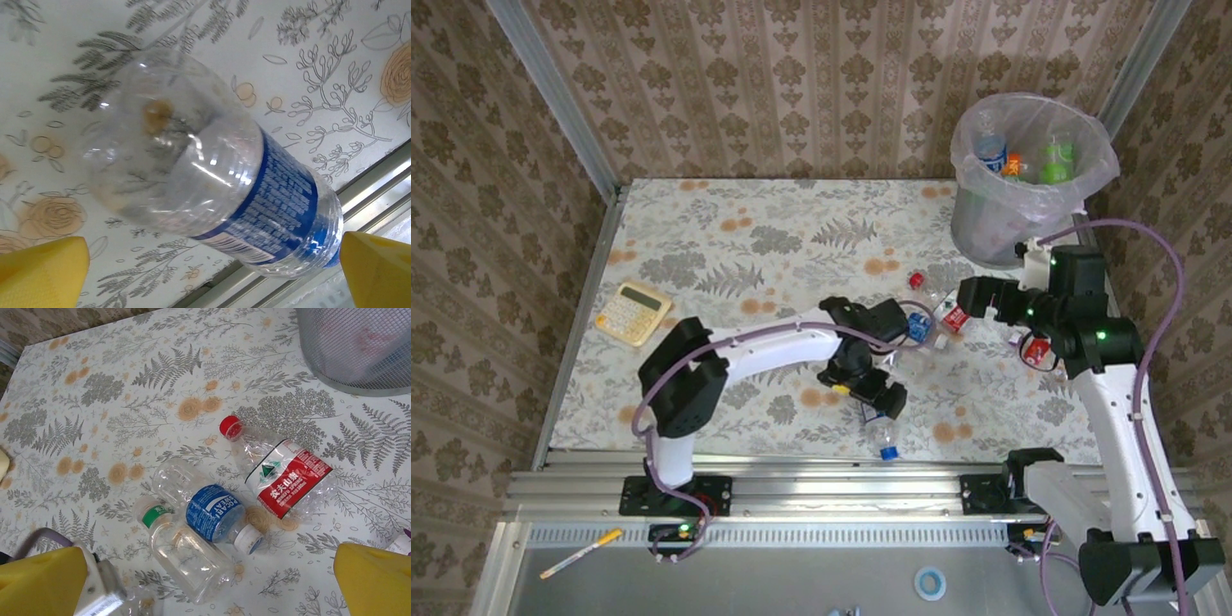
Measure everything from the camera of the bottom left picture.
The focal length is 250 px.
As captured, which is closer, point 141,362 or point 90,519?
point 90,519

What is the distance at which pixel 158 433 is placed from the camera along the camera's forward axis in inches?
17.48

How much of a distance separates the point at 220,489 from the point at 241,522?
0.05m

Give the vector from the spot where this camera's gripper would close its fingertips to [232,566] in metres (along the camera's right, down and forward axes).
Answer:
(0.028, 0.088, 0.200)

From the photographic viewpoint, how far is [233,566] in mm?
323

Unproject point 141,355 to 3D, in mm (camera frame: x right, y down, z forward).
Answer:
(-141, -230, 537)

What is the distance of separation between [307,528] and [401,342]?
8.54 inches

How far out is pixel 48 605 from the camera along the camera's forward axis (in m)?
0.07

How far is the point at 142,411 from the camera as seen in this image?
0.48 metres

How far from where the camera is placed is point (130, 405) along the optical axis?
0.50 meters

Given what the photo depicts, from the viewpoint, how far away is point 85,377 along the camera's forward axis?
589 millimetres

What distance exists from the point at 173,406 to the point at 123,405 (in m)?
0.12

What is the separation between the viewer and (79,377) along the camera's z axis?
59.8 cm

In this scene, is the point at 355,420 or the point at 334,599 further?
the point at 355,420

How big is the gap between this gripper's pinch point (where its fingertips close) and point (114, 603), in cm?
18.6

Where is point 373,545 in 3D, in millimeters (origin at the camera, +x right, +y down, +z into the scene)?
(184, 93, 274)

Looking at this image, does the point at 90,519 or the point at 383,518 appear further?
the point at 90,519

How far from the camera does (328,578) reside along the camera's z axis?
0.919ft

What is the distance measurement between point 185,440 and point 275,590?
25.4 centimetres

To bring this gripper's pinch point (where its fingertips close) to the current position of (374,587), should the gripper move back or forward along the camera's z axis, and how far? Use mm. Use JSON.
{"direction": "back", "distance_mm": 20}

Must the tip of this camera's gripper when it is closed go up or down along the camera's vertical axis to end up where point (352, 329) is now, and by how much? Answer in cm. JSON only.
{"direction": "up", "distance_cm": 16.7}

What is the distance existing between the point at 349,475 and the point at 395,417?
0.306 feet

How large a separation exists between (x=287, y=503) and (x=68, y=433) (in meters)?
0.48

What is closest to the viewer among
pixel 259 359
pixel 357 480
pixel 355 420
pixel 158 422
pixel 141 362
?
pixel 357 480

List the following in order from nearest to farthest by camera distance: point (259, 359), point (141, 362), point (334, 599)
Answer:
point (334, 599), point (259, 359), point (141, 362)

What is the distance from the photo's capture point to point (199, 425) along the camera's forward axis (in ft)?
1.37

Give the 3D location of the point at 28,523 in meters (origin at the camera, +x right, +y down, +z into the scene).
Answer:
(-0.358, 0.123, 0.497)
